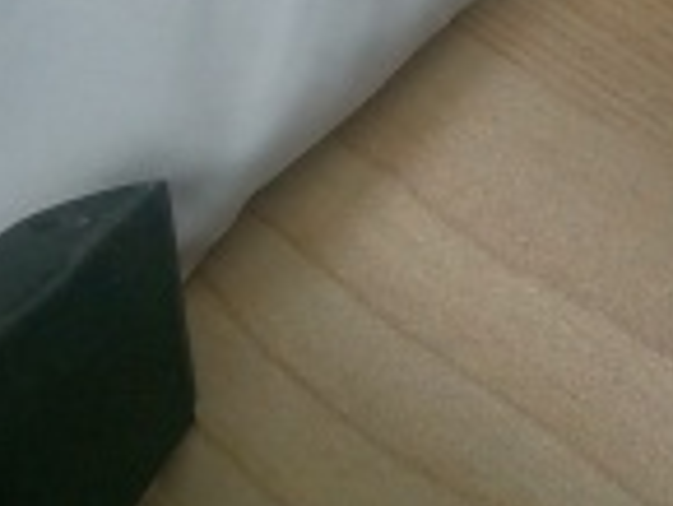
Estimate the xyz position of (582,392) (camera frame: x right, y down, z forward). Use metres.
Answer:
(0.023, 0.013, 0.094)

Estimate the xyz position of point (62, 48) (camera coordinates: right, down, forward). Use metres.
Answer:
(-0.026, -0.020, 0.106)

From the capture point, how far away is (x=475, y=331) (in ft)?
0.324

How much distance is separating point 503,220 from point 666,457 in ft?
0.093

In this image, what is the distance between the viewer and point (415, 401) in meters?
0.098

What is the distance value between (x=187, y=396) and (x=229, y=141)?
2.3cm

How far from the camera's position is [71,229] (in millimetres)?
77

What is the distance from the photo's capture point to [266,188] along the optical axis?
0.110 m

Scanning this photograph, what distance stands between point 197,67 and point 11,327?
40 millimetres

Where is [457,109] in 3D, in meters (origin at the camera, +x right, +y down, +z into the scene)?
(0.013, -0.016, 0.109)

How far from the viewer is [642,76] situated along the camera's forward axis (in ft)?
0.346

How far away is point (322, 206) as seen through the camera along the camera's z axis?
108 millimetres

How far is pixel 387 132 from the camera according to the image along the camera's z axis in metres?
0.109

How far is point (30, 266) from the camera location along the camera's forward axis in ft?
0.240

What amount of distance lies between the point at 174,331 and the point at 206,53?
3.0cm

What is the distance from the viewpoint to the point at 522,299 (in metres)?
0.099

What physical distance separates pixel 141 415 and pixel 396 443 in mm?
26

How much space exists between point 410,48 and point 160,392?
43mm
